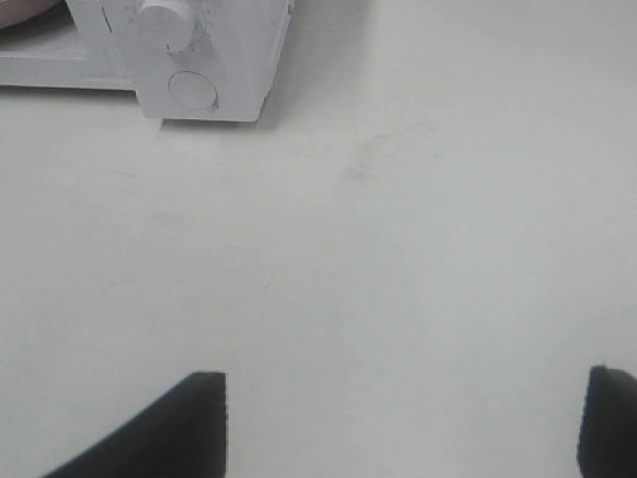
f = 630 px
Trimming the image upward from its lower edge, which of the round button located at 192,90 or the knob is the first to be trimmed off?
the round button
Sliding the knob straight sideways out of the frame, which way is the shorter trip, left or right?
left
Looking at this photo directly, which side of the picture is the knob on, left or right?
left
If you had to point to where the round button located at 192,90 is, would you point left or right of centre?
left
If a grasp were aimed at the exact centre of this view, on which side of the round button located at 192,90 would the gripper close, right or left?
right
